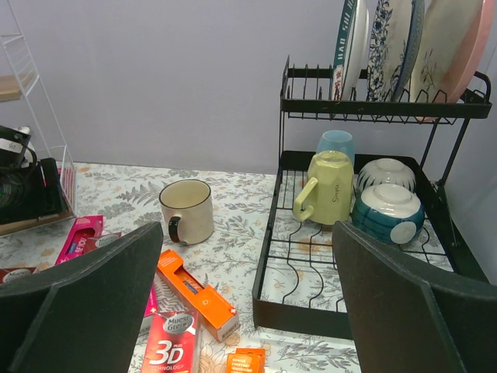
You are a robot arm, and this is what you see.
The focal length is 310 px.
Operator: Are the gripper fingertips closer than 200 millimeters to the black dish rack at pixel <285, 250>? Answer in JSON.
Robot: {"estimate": false}
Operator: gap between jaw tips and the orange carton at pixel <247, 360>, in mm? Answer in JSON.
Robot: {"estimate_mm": 261}
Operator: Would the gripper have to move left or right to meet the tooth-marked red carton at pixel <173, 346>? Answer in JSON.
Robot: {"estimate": "left"}
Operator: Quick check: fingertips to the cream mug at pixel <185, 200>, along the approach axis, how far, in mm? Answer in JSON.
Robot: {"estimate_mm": 259}
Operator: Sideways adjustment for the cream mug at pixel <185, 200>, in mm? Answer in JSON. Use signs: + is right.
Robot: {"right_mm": -115}
